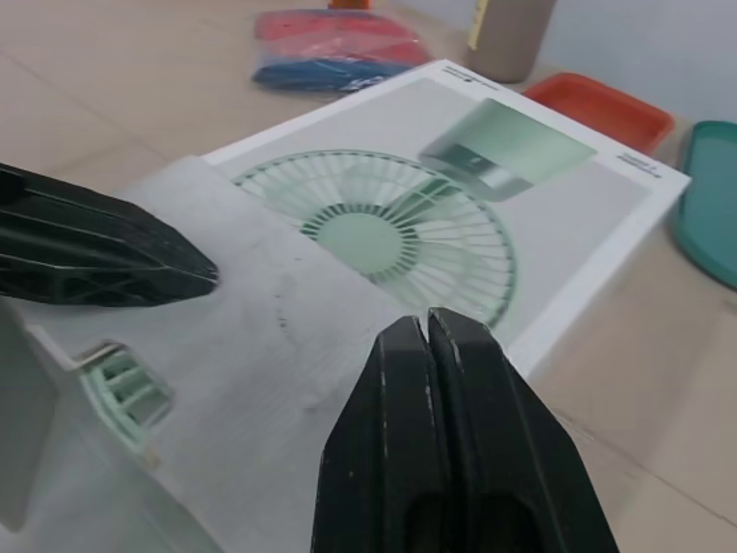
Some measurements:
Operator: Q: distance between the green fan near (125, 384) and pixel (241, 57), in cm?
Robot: 39.1 cm
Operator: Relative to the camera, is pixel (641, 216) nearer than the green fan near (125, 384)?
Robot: no
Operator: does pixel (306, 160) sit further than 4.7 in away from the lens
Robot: yes
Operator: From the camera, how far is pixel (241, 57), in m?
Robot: 0.456 m
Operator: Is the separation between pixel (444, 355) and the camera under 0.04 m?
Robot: no
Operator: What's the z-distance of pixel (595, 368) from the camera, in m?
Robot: 0.245 m
